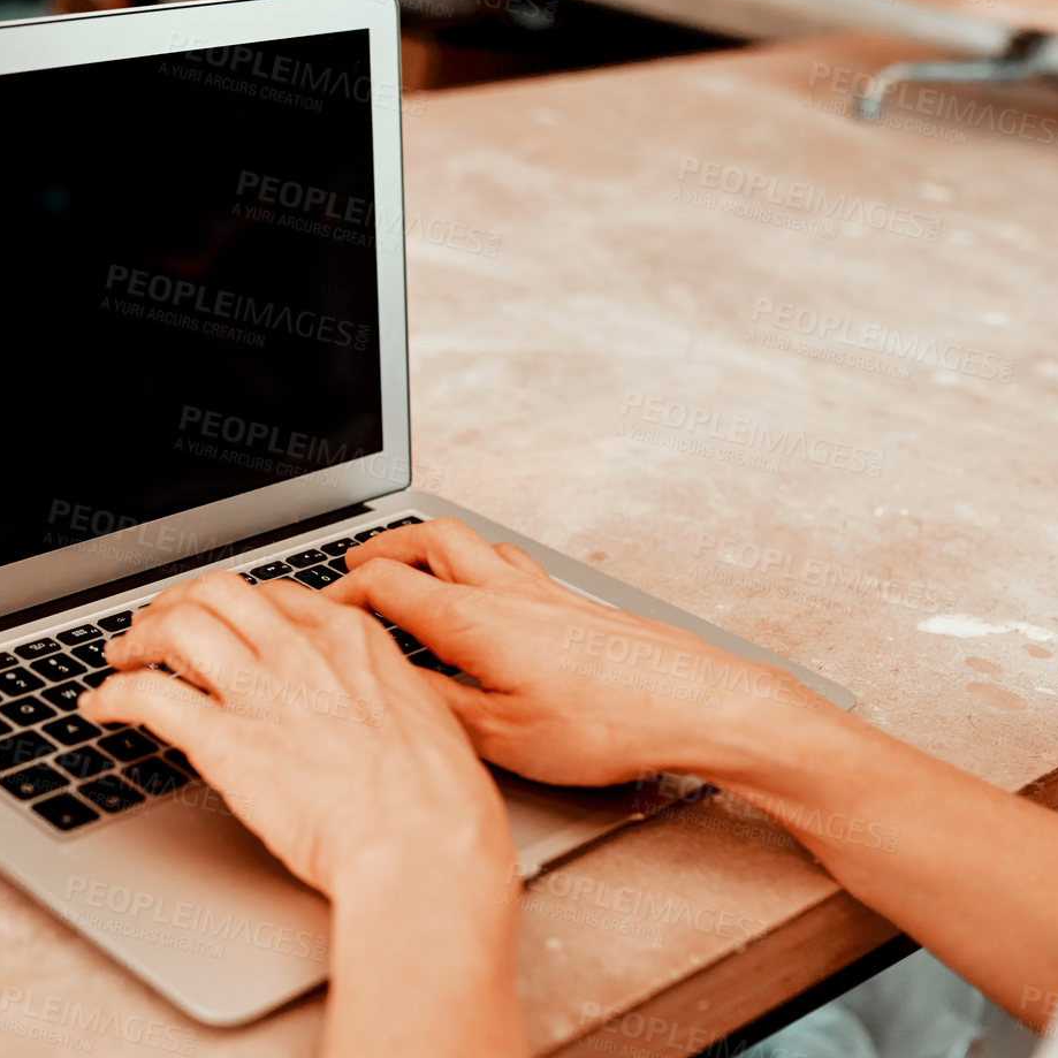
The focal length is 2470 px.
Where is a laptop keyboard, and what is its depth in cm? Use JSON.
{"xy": [51, 725], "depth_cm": 86.2}
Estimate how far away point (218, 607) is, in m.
0.855
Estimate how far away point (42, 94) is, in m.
0.889
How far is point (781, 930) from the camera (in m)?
0.839
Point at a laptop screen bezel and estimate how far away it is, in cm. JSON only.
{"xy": [14, 56], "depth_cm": 87.7}
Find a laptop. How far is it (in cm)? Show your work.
Location: (85, 421)
Endpoints: (21, 24), (191, 1013)
Size in the image = sqrt((191 - 21)**2 + (1013 - 24)**2) = 1004 px
Actual size ~ 36.4 cm
Distance from the camera = focal length * actual size / size in the image = 2470 * 36.4 / 1004 = 89.5 cm
